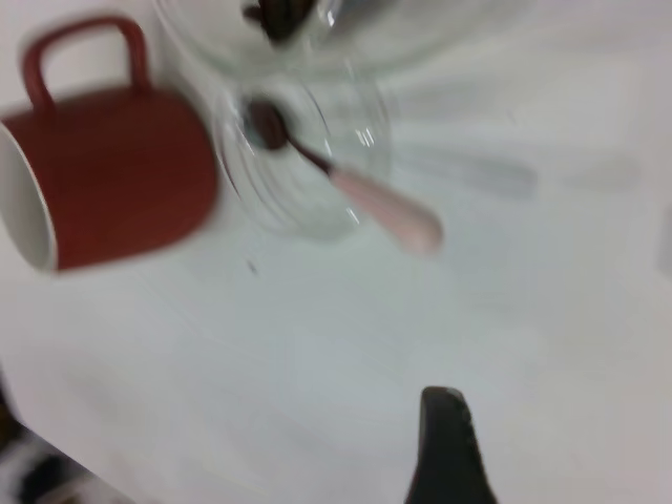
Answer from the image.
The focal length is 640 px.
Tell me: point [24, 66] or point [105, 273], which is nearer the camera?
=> Point [24, 66].
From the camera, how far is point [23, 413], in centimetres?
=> Around 84.5cm.
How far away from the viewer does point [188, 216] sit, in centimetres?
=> Around 31.6cm.
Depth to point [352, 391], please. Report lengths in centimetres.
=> Around 31.3cm.
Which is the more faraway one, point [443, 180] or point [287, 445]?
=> Point [287, 445].
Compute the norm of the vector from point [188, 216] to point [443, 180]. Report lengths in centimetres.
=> Around 14.2cm.
